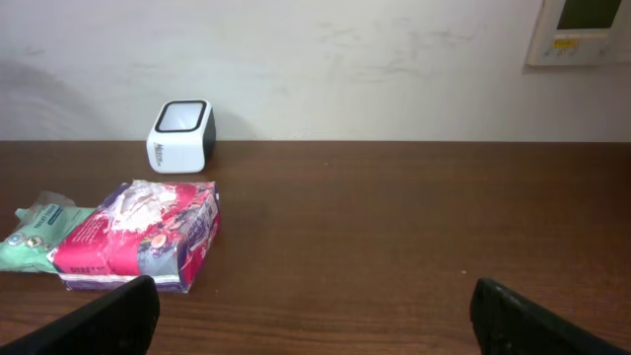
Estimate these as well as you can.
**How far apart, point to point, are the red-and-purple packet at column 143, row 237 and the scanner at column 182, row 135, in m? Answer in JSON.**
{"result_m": 0.248}

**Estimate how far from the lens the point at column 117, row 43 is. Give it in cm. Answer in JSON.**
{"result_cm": 56.6}

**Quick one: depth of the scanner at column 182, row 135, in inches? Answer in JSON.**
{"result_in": 19.8}

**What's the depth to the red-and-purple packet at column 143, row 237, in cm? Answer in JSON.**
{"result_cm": 29.2}

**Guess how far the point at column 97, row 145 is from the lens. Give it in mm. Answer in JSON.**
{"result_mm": 637}

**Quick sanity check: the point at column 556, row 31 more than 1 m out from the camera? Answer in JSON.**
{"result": false}

